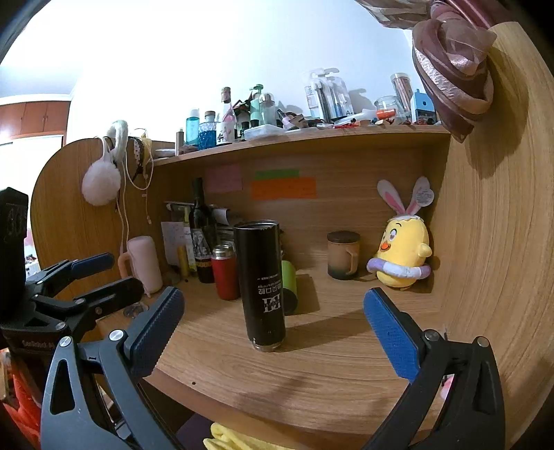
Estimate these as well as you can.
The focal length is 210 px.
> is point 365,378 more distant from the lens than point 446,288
No
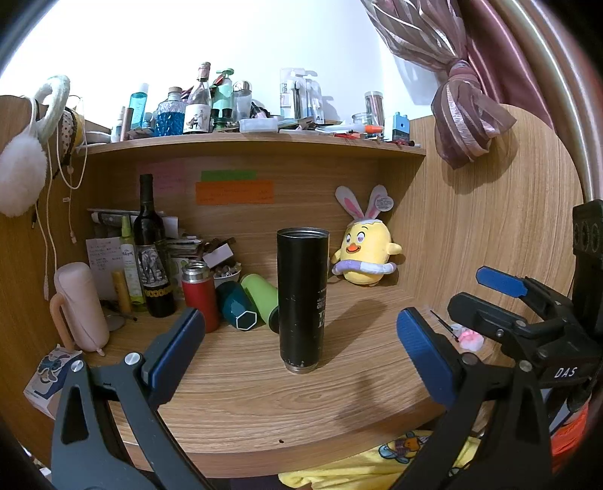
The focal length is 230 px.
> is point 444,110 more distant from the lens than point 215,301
No
